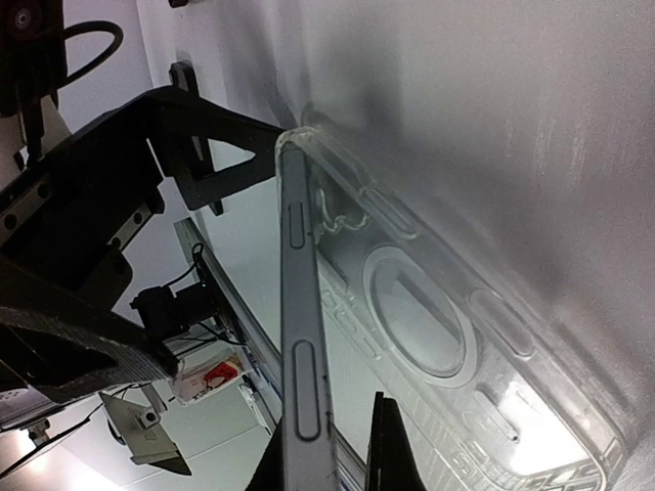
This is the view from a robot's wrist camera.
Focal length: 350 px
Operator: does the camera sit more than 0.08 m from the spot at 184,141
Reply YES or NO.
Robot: YES.
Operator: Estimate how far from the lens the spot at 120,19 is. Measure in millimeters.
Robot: 437 mm.
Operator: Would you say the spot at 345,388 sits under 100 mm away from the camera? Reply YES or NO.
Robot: NO.
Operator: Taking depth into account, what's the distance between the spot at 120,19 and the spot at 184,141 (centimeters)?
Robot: 50.8 cm.
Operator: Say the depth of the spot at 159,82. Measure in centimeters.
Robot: 44.4 cm.
